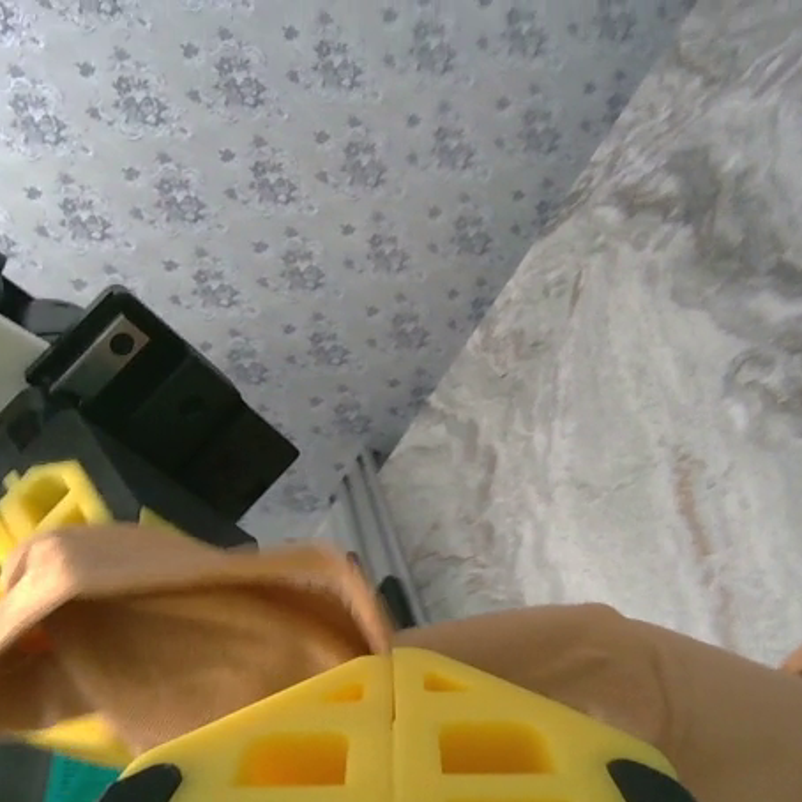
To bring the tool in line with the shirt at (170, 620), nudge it left.
